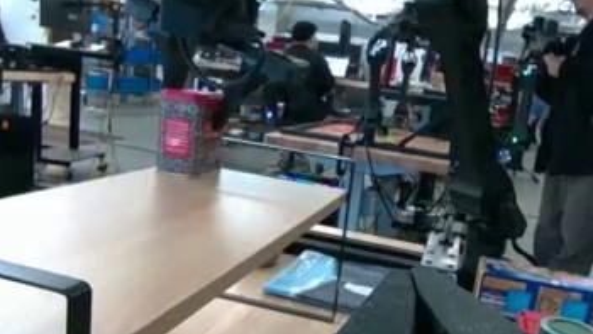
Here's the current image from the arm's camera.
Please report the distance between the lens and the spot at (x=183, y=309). About 276 mm
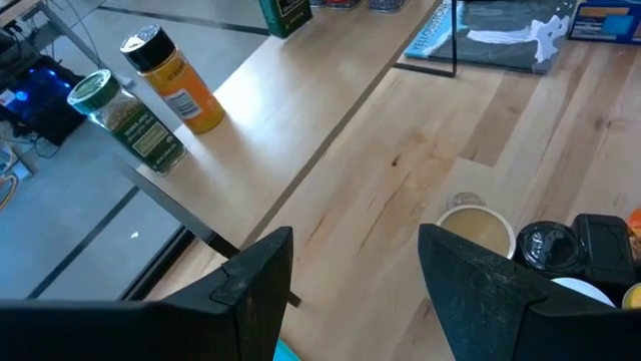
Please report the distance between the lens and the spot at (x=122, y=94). About 298 mm
